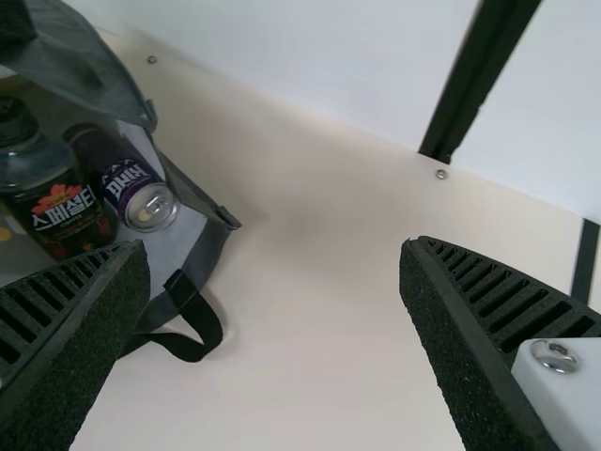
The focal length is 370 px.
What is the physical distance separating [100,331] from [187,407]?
0.891ft

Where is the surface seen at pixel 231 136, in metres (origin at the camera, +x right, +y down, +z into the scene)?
(-0.087, -0.111, 0.463)

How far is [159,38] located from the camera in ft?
1.71

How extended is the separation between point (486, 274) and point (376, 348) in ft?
0.89

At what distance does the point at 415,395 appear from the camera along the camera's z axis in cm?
32.1

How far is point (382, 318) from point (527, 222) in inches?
7.94

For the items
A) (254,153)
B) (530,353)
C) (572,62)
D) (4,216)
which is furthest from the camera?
(254,153)

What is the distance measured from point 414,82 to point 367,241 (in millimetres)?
172

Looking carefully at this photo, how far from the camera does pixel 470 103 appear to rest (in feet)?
1.20

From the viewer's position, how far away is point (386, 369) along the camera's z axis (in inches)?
13.04

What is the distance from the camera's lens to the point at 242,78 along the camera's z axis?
0.50 metres

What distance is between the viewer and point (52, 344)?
70 millimetres

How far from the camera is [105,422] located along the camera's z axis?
1.014 feet

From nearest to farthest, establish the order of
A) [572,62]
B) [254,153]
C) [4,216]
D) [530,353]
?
1. [530,353]
2. [572,62]
3. [4,216]
4. [254,153]

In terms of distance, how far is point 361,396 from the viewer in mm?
320

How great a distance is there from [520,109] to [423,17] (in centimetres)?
12.6

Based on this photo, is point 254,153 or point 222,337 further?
point 254,153

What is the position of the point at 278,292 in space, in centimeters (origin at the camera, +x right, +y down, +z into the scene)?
(-2.2, 6.7, 36.6)

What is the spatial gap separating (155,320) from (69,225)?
0.375ft

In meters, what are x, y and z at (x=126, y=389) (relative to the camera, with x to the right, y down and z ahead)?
(-0.154, 0.145, 0.322)

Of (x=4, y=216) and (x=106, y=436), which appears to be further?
(x=4, y=216)

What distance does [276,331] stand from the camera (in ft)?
1.14
